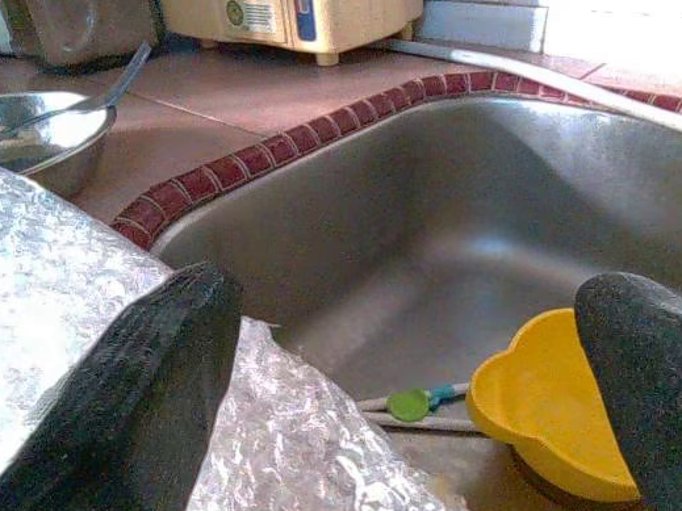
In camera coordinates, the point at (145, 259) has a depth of 6 inches.
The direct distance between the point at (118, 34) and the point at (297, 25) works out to 7 inches.
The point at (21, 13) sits 18 inches from the camera.
